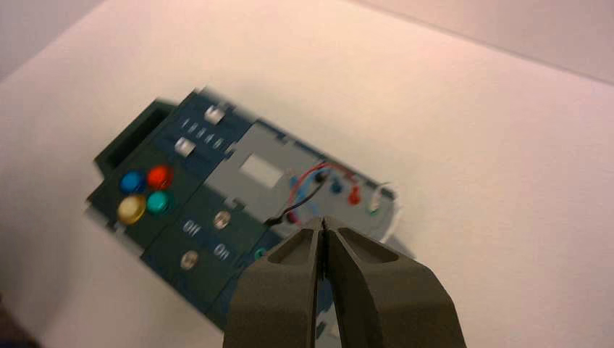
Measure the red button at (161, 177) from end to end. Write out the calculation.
Real span ~ 2.9 cm
Endpoints: (146, 177), (172, 177)
Span in the image = 172 - 146 = 26 px
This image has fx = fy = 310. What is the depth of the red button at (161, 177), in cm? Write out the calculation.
Depth = focal length * real span / span in the image = 310 * 2.9 / 26 = 34.6 cm
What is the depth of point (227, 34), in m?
0.598
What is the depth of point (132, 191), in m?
0.362
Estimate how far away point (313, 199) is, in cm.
34.6
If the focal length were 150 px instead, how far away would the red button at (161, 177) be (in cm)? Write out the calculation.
Depth = focal length * real span / span in the image = 150 * 2.9 / 26 = 16.7 cm
